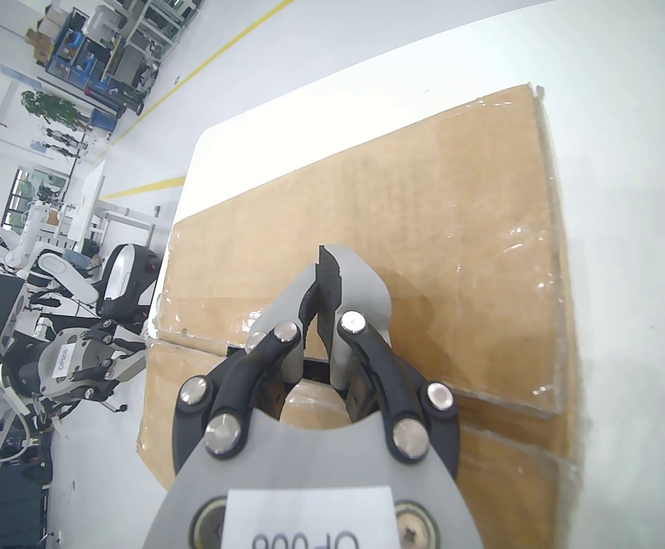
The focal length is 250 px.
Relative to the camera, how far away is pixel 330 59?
1.400m

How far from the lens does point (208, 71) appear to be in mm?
2513

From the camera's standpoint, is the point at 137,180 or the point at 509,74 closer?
the point at 509,74

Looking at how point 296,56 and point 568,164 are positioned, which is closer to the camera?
point 568,164

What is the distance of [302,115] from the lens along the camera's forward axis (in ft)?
1.425

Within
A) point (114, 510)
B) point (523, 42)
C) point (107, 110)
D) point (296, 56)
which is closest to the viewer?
point (523, 42)

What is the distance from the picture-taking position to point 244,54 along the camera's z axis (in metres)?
2.096

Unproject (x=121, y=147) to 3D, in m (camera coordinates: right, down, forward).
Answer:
(-3.554, -1.989, 4.147)

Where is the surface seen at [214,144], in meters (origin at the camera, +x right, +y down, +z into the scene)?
(-0.290, -0.306, 0.640)

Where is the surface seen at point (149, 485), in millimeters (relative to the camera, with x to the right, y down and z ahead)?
(-1248, 1603, 1606)

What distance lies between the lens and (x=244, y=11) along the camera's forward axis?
234.2 centimetres

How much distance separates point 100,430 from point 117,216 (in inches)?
88.47

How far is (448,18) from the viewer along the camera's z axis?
3.276ft

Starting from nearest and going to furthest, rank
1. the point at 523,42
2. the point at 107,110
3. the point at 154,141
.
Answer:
1. the point at 523,42
2. the point at 154,141
3. the point at 107,110

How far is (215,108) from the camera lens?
218.4 centimetres

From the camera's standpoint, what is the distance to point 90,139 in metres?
5.418

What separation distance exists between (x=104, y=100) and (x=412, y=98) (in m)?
6.695

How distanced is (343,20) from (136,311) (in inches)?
100.99

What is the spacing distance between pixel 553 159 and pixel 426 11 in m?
1.410

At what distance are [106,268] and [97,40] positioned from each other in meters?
4.525

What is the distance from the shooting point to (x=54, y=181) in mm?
5305

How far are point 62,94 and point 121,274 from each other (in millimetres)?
5520

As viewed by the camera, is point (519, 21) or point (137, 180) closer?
point (519, 21)
